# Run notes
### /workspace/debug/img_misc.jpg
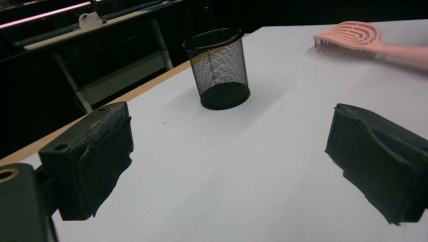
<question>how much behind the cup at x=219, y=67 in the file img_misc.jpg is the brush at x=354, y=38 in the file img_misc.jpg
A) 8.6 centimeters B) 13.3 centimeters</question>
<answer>A</answer>
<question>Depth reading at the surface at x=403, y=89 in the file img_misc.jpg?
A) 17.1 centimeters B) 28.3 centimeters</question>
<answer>B</answer>
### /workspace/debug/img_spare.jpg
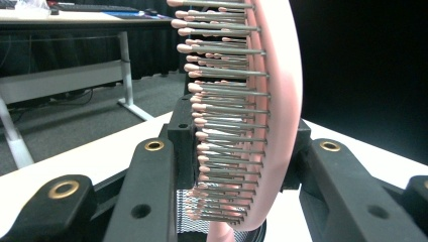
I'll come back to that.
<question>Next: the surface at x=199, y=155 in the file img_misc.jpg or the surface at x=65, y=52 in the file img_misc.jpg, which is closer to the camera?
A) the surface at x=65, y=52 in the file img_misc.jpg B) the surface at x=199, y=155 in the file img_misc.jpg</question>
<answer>B</answer>
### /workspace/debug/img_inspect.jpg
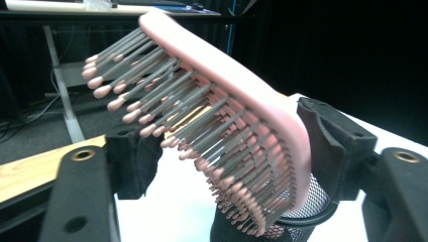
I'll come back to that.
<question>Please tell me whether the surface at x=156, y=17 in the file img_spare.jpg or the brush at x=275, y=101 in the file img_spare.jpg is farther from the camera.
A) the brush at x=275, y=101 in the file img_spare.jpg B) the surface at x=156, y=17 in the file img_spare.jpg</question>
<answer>B</answer>
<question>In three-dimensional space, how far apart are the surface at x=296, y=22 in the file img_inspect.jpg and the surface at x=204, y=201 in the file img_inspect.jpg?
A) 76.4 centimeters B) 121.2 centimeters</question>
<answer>B</answer>
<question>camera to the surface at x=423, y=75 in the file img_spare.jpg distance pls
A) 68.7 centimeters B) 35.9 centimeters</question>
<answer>A</answer>
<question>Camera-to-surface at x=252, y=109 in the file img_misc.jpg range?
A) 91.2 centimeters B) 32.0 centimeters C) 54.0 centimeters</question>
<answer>B</answer>
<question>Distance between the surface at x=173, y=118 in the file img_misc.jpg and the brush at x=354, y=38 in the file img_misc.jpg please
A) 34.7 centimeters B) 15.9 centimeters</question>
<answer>A</answer>
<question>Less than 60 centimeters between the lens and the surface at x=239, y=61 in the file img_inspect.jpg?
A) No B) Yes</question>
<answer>A</answer>
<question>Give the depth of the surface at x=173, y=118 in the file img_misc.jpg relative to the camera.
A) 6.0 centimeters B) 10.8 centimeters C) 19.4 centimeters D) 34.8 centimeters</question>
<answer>D</answer>
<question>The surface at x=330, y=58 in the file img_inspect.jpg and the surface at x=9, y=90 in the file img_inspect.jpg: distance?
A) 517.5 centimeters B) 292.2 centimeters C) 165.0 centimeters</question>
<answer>C</answer>
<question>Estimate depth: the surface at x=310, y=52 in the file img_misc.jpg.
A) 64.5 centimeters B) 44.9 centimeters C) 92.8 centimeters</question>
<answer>B</answer>
